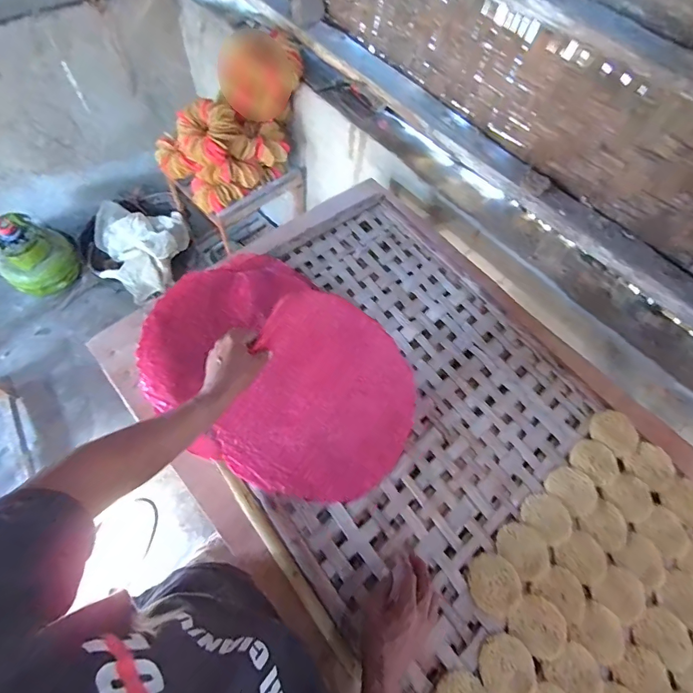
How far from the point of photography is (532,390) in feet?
2.510

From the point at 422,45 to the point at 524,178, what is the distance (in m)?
0.390

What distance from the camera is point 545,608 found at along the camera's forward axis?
1.966ft

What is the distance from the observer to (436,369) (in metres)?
0.775

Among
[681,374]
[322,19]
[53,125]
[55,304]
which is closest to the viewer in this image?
[681,374]

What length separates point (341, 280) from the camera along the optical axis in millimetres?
834

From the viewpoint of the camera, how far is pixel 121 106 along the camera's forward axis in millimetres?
1449

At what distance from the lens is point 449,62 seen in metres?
0.871

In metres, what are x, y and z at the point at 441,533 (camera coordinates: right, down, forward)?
(0.152, 0.298, 0.642)

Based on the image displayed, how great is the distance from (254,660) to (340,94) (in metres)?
1.193

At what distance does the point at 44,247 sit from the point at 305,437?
54.26 inches

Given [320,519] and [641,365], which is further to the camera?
[641,365]

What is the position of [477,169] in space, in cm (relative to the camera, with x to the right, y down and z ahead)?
(29.7, -40.0, 89.6)

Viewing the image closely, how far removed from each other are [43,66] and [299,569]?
1.627m

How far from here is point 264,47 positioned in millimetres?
1014

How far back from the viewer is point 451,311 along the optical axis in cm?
82.5

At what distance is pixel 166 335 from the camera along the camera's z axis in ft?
2.381

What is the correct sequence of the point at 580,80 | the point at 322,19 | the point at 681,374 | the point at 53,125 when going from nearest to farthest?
the point at 580,80
the point at 681,374
the point at 322,19
the point at 53,125

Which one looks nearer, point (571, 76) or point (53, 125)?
point (571, 76)

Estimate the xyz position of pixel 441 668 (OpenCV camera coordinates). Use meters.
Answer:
(0.129, 0.435, 0.547)

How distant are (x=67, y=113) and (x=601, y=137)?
1.626m

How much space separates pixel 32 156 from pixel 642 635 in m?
2.031
